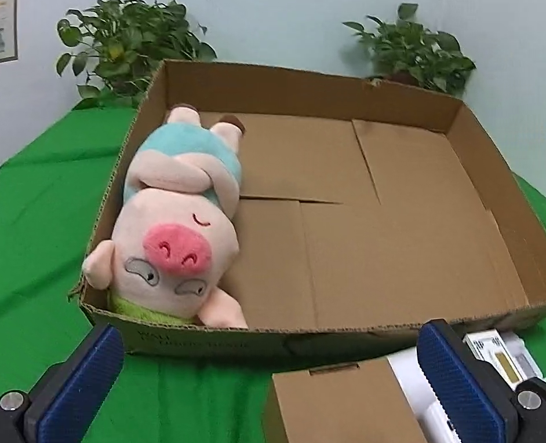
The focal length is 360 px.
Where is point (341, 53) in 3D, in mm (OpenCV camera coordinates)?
(287, -696, 1347)

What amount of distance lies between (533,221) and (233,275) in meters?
0.386

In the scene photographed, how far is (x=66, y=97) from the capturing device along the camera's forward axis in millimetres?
1287

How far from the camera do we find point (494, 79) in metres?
0.963

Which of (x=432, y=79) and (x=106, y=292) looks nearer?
(x=106, y=292)

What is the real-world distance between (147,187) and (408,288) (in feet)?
0.919

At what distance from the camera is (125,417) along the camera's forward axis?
0.773 ft

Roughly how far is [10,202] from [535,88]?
1.285 metres

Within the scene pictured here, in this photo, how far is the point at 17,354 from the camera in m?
0.261

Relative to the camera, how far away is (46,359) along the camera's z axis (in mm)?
265

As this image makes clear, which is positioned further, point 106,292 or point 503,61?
point 503,61

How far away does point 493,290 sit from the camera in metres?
0.369

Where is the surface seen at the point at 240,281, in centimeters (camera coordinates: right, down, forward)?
(-3.1, 5.9, 34.3)

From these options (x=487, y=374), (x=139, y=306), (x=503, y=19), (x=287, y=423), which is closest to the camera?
(x=487, y=374)

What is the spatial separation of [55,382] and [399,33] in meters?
1.437

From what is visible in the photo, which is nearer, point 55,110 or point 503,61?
point 503,61

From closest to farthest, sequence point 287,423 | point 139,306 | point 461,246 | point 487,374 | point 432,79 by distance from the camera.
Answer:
1. point 487,374
2. point 287,423
3. point 139,306
4. point 461,246
5. point 432,79

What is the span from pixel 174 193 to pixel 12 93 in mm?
1678

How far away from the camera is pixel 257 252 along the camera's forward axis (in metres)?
0.372

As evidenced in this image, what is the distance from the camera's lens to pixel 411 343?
27.9cm

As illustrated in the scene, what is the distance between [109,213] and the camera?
29.0 cm

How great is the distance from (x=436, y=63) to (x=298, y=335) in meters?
1.210

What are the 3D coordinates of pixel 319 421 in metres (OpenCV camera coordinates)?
(0.028, 0.120, 0.188)
